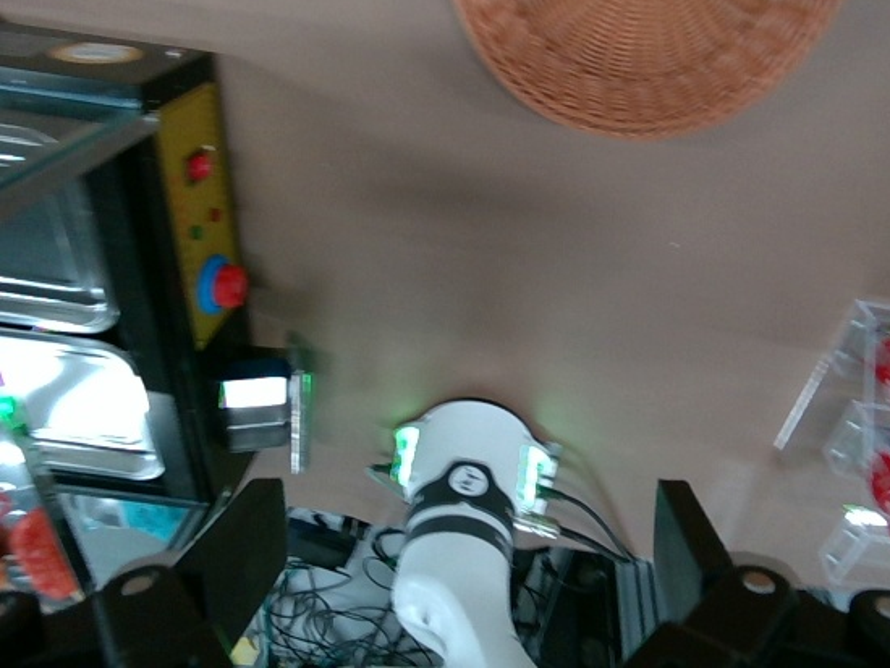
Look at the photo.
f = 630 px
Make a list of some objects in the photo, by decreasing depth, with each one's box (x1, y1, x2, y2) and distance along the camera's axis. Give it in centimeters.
silver metal tray: [0, 332, 163, 480]; 64.6 cm
silver metal tray: [0, 181, 118, 333]; 56.6 cm

